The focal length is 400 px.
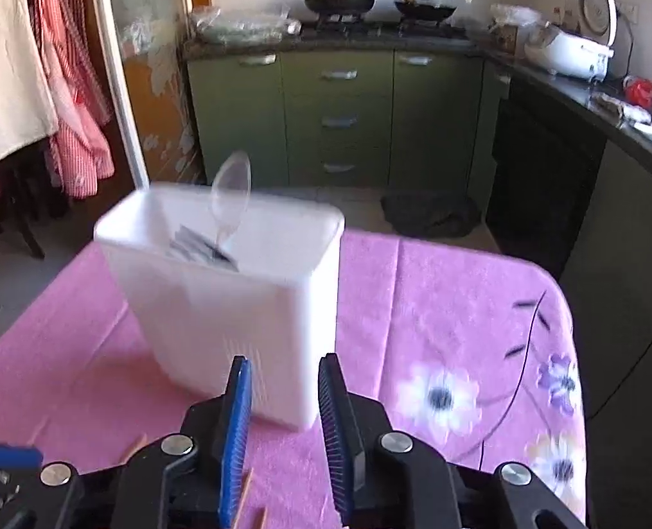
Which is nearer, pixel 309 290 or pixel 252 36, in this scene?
pixel 309 290

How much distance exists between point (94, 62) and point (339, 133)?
41.87 inches

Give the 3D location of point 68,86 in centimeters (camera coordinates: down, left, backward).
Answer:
(-54.1, 74.2, -90.2)

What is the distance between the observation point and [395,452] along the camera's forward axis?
2.98 inches

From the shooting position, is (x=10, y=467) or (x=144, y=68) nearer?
(x=10, y=467)

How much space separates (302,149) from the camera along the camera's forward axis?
174.3 centimetres

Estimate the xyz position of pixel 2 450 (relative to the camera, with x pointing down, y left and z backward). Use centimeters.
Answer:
(12.0, 20.2, -16.8)

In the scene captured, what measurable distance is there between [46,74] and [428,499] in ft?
4.254

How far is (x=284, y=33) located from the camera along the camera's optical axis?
4.969 ft

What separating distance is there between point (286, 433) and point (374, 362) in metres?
0.098

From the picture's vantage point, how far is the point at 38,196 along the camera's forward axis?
1906mm

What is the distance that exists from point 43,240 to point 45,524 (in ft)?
7.286

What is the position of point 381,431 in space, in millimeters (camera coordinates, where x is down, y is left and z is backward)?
(39, -14, -88)

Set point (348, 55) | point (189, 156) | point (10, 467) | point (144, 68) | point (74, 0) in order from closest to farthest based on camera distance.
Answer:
point (10, 467) → point (74, 0) → point (144, 68) → point (348, 55) → point (189, 156)

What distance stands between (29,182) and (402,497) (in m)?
2.628

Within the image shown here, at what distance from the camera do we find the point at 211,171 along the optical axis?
1825mm

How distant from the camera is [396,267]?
42.8 centimetres

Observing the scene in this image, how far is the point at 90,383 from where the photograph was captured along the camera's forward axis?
30.1cm

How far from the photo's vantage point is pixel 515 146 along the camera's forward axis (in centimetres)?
125.8

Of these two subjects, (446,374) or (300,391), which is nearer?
(300,391)

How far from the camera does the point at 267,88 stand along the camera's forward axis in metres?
1.552

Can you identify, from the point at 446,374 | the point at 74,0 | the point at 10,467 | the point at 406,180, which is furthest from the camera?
the point at 406,180

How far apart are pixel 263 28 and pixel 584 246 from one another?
4.791 ft
